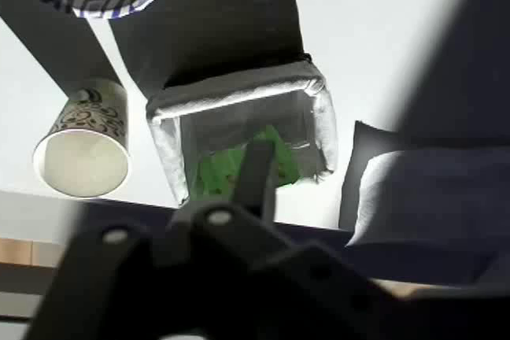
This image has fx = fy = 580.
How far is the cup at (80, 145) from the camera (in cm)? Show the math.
Real size ≈ 10.7 cm
Opposite edges: (77, 91), (83, 198)
Size in the image = √((83 - 77)² + (198 - 91)²) = 107 px
Depth = focal length × real size / size in the image = 580 × 10.7 / 107 = 58.0 cm
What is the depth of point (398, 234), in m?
0.841
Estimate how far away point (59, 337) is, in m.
0.084
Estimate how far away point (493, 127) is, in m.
0.753
